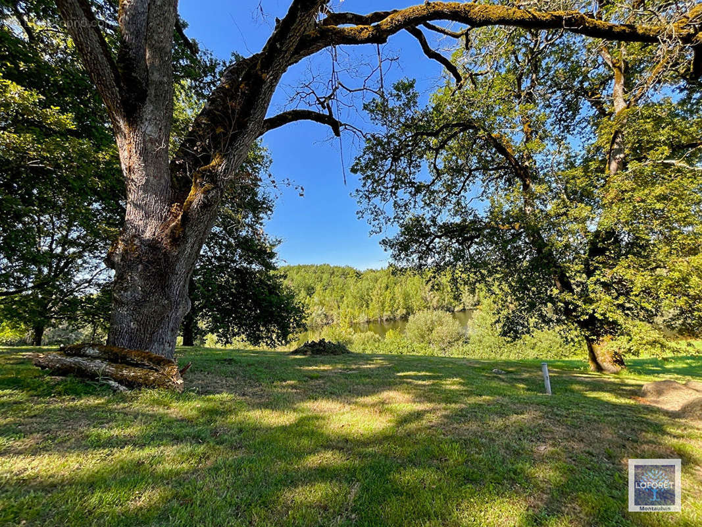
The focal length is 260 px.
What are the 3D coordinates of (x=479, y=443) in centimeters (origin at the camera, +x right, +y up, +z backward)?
(145, -202, -288)

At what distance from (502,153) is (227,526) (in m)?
11.1

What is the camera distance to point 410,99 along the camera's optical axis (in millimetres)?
7355

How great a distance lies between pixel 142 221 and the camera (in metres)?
3.76

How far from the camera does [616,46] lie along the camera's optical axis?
8352 mm

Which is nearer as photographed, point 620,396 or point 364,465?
point 364,465

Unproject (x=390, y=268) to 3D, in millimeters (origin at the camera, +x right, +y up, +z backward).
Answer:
(1712, -214, -11094)

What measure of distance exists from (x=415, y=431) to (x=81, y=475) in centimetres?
307

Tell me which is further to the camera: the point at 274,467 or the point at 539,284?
the point at 539,284

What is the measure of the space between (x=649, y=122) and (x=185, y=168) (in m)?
11.5

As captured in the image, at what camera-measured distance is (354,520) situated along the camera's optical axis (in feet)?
5.82

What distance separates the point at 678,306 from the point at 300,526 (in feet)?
32.6

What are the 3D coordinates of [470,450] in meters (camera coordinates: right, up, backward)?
(1.26, -1.98, -2.71)

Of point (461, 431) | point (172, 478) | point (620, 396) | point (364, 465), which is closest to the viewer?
point (172, 478)

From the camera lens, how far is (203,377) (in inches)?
195

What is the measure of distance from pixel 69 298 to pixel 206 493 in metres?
10.2

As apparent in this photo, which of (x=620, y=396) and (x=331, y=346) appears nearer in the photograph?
(x=620, y=396)

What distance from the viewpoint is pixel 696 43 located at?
4566mm

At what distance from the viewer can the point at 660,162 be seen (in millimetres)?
6445

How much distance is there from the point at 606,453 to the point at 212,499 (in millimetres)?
3882

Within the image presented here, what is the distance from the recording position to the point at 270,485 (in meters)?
2.03

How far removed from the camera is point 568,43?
8.34 m

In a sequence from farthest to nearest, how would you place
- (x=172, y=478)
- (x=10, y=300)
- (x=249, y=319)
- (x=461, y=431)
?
(x=249, y=319), (x=10, y=300), (x=461, y=431), (x=172, y=478)
